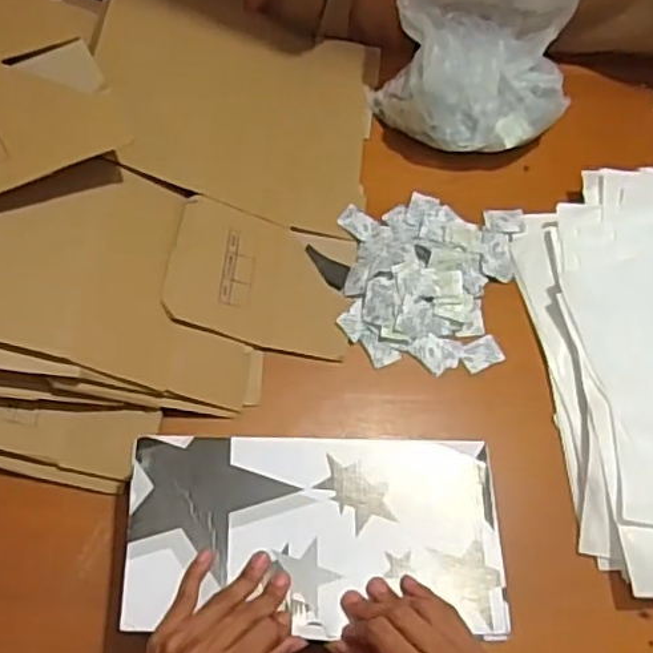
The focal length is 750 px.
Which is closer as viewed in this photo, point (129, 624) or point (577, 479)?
point (129, 624)

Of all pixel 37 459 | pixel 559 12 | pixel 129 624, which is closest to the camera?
pixel 129 624

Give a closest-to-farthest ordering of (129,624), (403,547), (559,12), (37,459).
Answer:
(129,624)
(403,547)
(37,459)
(559,12)

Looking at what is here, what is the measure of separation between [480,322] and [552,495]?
0.584ft

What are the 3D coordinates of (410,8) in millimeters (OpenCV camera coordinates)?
(85, -327, 779)

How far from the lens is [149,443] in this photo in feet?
1.922

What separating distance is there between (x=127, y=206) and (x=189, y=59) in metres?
0.207

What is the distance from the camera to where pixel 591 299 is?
75.6 centimetres

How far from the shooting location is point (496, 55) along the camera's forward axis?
80.5 centimetres

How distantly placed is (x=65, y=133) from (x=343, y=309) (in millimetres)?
313

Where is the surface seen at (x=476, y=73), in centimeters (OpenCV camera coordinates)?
(15.6, -26.4, 79.5)

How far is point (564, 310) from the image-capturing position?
2.480 feet

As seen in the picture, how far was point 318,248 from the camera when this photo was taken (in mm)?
777

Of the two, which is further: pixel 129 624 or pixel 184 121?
pixel 184 121

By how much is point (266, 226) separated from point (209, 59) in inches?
8.18

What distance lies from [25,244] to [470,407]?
0.442m

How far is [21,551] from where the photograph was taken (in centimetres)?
65.0

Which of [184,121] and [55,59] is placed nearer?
[55,59]

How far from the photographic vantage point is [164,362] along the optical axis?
68.0 centimetres

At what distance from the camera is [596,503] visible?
68.8cm

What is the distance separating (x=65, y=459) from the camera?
660 mm

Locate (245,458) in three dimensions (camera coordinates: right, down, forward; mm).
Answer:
(-65, 105, 590)

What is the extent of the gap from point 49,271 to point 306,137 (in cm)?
33.2
